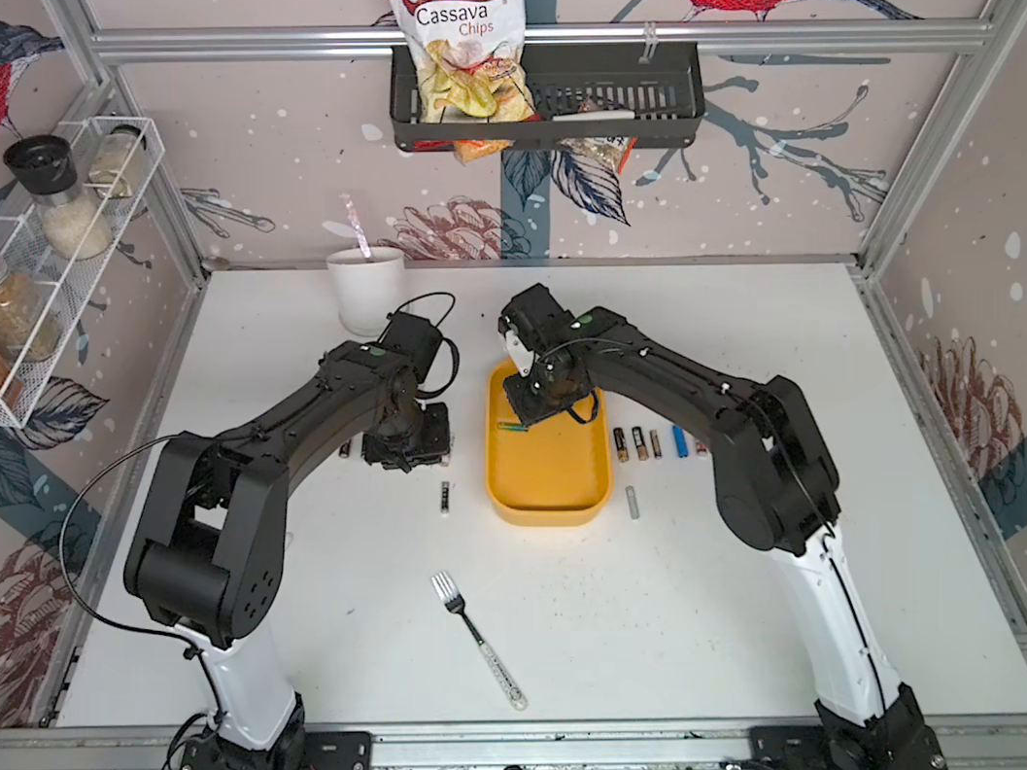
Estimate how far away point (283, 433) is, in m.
0.546
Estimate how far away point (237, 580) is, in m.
0.479
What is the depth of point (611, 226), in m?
1.244
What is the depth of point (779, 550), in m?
0.608
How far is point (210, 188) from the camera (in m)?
1.170
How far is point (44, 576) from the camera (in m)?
0.873
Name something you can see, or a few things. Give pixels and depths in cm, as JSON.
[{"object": "silver metal fork", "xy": [449, 595], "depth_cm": 86.8}, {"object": "clear acrylic spice rack", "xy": [69, 200], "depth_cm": 77.1}, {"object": "small clear spice jar", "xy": [119, 151], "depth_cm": 88.4}]
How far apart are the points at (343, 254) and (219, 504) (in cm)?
62.6
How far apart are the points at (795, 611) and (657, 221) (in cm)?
75.0
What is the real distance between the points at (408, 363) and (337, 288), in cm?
39.4
